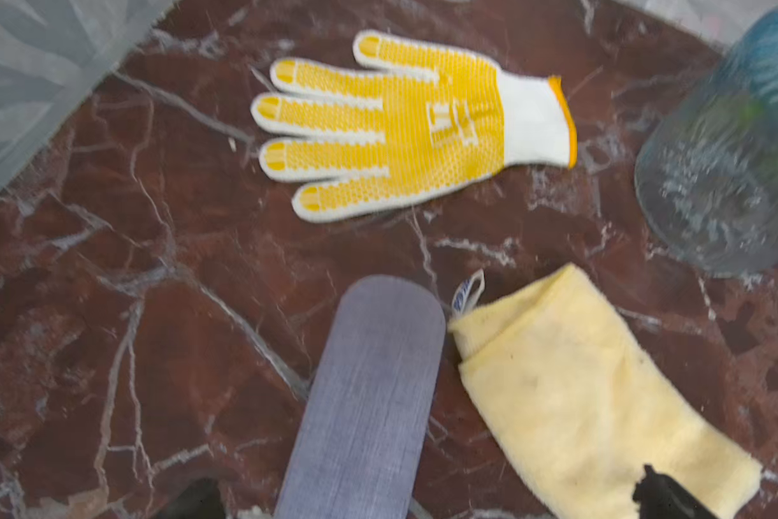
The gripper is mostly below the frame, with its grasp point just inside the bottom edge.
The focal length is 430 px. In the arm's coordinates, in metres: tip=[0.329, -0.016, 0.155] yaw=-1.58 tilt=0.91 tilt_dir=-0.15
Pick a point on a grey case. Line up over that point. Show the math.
Grey case: at (350, 439)
Spot straight below the gripper: (387, 482)
Gap right in the image ~ -0.018 m
Gap up in the image ~ 0.017 m
Image right, in the arm's axes = (cos(yaw), sin(yaw)) = (cos(-1.58), sin(-1.58)) = (-0.009, -1.000)
Image up, in the arm's axes = (-sin(yaw), cos(yaw)) = (1.000, -0.009)
Move = gap right * image right + gap up * image up = -0.018 * (-0.009, -1.000) + 0.017 * (1.000, -0.009) = (0.017, 0.018) m
New position = tip + move = (0.329, -0.016) + (0.017, 0.018) = (0.346, 0.002) m
Length of the move = sqrt(0.017**2 + 0.018**2) = 0.025 m
Lined up before moving (within 0.02 m)? 0.025 >= 0.02, so no
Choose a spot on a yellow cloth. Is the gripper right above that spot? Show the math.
Yellow cloth: at (582, 392)
Spot straight below the gripper: (387, 482)
Gap right in the image ~ 0.103 m
Gap up in the image ~ 0.040 m
Image right, in the arm's axes = (cos(yaw), sin(yaw)) = (cos(-1.58), sin(-1.58)) = (-0.009, -1.000)
Image up, in the arm's axes = (-sin(yaw), cos(yaw)) = (1.000, -0.009)
Move = gap right * image right + gap up * image up = 0.103 * (-0.009, -1.000) + 0.040 * (1.000, -0.009) = (0.039, -0.103) m
New position = tip + move = (0.329, -0.016) + (0.039, -0.103) = (0.368, -0.119) m
Length of the move = sqrt(0.039**2 + (-0.103)**2) = 0.110 m
Lined up (within 0.02 m)? 0.110 >= 0.02, so no
